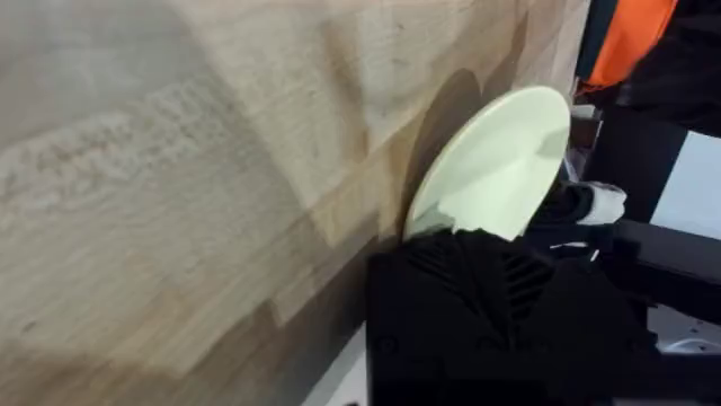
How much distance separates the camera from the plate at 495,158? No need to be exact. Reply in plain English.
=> The plate at 495,158 lies at roughly 19 centimeters from the camera.
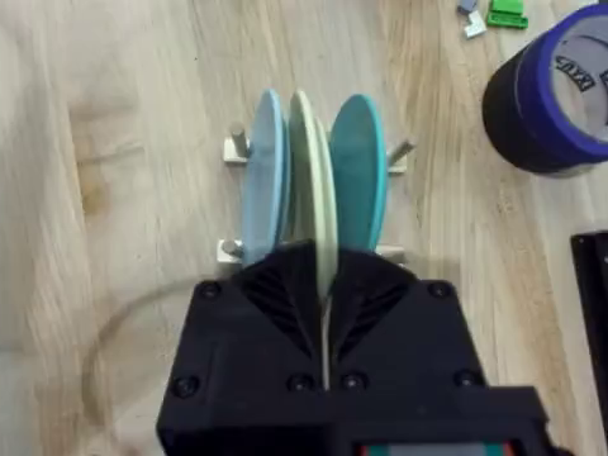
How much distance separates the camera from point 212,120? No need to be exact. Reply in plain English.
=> Point 212,120 lies at roughly 33 centimeters from the camera.
